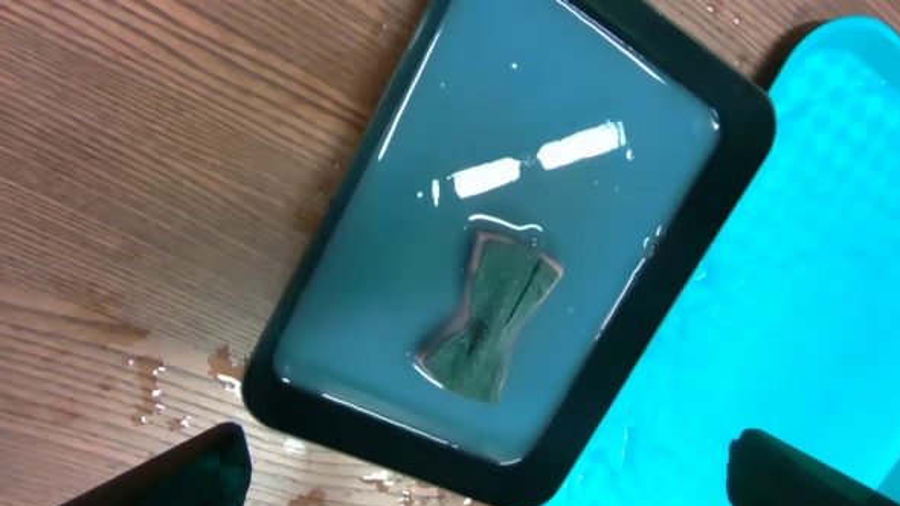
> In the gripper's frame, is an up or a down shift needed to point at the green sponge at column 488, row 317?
down
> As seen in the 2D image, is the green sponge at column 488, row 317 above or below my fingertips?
above
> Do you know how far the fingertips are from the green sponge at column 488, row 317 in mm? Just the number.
175
